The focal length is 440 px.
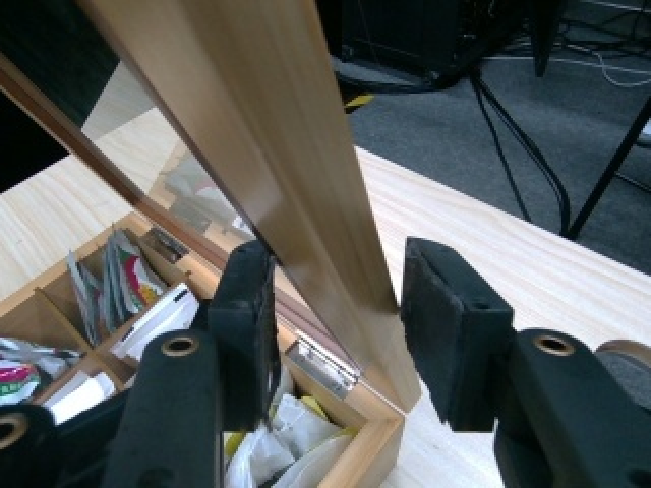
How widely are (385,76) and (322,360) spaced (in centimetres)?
166.0

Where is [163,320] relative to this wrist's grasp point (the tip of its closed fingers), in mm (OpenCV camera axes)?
(-98, 39, 142)

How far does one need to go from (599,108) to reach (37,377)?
1.751 m

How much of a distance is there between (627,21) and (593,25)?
0.128 m

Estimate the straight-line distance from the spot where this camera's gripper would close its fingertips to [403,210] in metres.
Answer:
0.295

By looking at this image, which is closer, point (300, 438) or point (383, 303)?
point (383, 303)

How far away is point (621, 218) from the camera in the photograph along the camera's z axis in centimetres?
120.6

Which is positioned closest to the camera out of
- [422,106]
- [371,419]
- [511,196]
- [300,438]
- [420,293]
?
[420,293]

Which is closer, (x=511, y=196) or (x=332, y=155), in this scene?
(x=332, y=155)

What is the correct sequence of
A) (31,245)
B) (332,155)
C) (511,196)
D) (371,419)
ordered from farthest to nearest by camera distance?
(511,196) > (31,245) > (371,419) > (332,155)

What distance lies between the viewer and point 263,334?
0.078 m

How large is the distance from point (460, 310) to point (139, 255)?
26.8cm

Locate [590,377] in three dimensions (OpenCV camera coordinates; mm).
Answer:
(37, 19, 64)

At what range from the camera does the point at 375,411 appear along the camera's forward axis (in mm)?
207

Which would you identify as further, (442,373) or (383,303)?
(383,303)

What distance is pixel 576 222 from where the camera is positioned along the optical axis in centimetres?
114.1

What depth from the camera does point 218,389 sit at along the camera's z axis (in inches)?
2.38

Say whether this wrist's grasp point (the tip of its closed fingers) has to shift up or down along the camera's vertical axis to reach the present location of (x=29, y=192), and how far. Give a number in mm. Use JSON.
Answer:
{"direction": "up", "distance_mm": 62}

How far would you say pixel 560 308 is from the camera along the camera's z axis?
324 mm

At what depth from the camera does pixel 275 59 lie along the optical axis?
0.054 metres

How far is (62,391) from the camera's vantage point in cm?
22.7

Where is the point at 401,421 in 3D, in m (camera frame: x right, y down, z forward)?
(0.035, 0.081, 0.204)

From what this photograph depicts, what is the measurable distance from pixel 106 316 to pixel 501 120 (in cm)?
151.8

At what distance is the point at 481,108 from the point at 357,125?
43.4 centimetres

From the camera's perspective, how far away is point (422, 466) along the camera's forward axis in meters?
0.259

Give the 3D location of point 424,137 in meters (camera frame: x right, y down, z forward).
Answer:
(0.324, -0.353, 1.481)

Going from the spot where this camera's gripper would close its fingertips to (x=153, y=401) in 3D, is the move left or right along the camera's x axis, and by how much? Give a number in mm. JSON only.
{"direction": "left", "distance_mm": 24}
